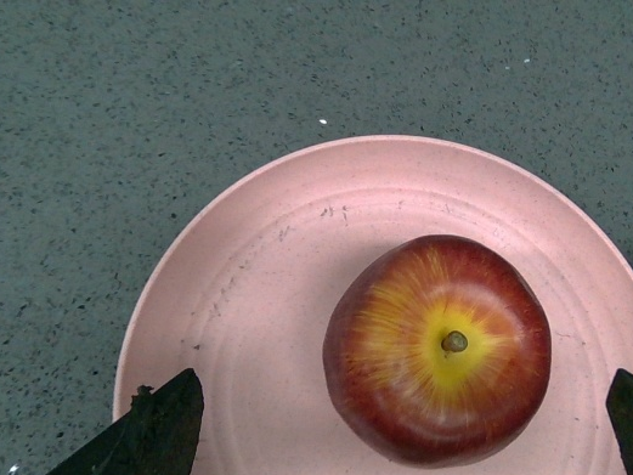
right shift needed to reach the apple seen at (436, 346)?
Yes.
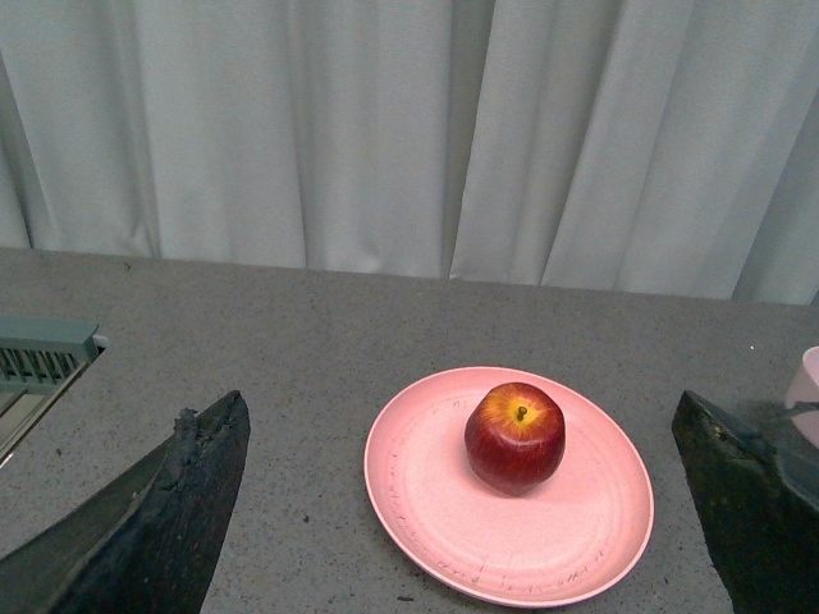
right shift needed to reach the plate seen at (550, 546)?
Yes.
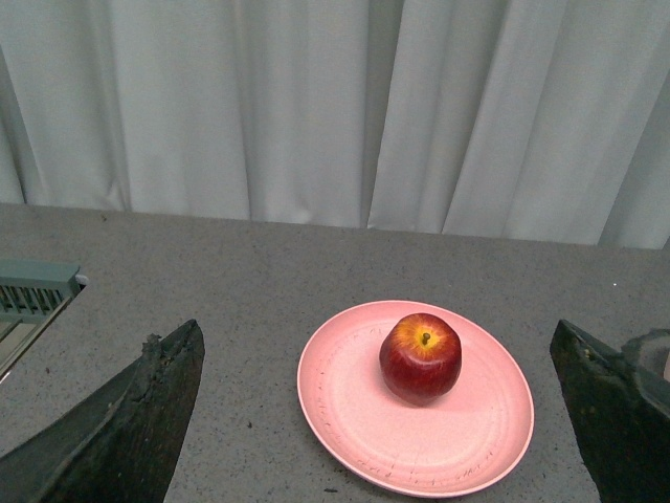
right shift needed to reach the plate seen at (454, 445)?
Yes.
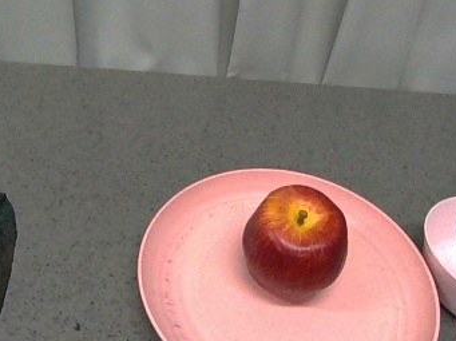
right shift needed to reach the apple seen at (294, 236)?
Yes.
